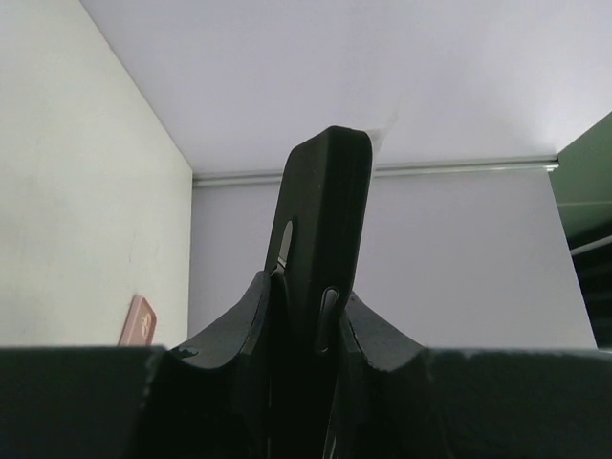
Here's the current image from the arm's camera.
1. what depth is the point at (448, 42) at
0.547 m.
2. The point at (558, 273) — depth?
0.862 m.
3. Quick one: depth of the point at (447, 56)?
0.574 m.
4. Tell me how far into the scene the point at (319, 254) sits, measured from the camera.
0.098 m.
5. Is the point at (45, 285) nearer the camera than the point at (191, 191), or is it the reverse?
The point at (45, 285).
